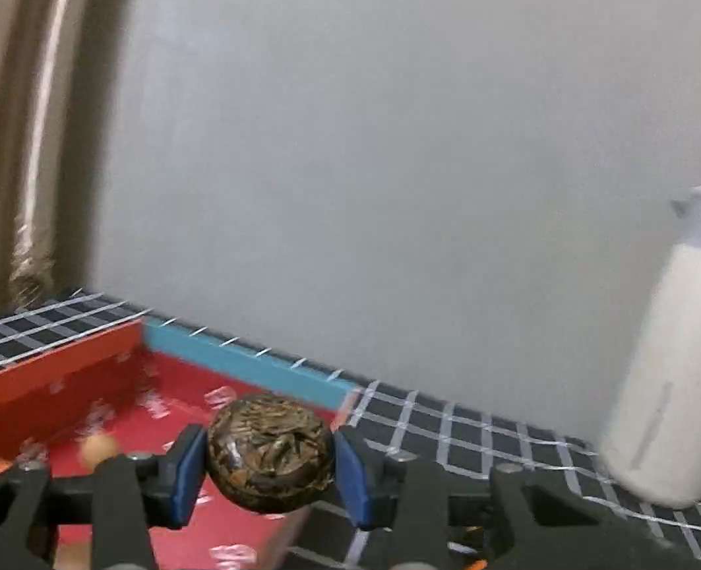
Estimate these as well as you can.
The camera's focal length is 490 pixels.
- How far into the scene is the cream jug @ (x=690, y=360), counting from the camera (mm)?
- Roughly 316 mm
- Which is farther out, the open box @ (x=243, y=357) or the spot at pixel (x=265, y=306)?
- The spot at pixel (x=265, y=306)
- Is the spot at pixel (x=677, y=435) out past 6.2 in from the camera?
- Yes
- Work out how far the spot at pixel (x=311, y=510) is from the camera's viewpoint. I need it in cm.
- Roughly 26.0 cm
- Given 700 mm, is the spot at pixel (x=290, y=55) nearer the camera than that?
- Yes
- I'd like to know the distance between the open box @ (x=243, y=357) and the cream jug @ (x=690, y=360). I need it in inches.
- Roughly 13.6 in
